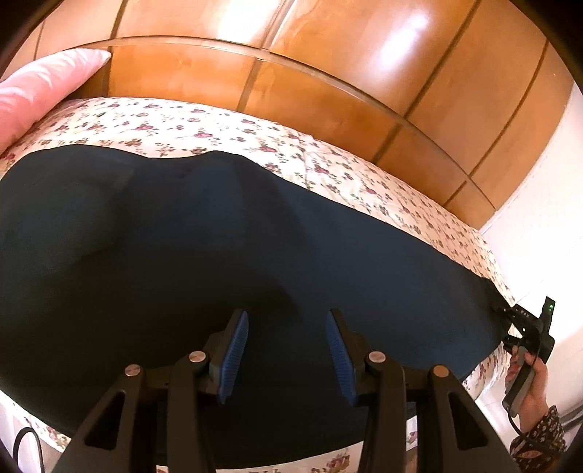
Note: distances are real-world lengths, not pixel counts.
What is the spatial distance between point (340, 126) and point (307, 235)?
1.333 feet

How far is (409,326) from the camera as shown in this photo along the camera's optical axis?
0.594ft

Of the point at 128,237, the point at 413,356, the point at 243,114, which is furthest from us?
the point at 243,114

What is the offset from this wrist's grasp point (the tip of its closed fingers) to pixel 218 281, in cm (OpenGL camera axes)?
(-4.3, 1.6, -0.6)

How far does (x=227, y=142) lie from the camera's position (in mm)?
288

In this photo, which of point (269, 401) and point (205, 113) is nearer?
point (269, 401)

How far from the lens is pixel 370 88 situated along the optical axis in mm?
381

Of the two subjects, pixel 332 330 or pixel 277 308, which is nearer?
pixel 332 330

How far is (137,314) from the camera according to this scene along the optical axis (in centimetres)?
10.1

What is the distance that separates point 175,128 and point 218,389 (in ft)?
1.100

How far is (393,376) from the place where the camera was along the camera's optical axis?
0.062 m

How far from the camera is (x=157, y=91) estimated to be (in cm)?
32.6

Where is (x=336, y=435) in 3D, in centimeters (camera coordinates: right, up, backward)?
(3.0, -11.1, -9.9)

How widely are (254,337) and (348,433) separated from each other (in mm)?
88

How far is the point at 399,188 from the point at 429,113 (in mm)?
242

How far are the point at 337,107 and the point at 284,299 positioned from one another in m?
0.466

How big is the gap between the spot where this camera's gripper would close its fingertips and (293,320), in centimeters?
1.5

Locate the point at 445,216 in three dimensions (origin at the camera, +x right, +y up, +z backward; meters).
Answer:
(0.501, 0.114, -0.572)

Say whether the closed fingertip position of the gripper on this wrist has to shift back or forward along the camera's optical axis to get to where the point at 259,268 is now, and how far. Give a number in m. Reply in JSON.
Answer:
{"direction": "forward", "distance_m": 0.024}

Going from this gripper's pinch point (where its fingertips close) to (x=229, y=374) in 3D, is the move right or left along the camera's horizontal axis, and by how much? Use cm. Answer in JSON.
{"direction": "left", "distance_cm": 2.2}

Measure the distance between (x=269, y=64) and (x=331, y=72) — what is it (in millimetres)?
130

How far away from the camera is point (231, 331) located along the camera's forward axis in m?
0.093

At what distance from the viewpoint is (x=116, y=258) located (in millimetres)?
111

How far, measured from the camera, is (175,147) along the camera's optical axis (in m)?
0.233

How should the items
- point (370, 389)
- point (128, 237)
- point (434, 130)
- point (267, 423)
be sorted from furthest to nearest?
point (434, 130) > point (128, 237) > point (267, 423) > point (370, 389)

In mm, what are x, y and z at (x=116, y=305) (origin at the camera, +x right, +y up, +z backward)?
(-96, -30, -97)
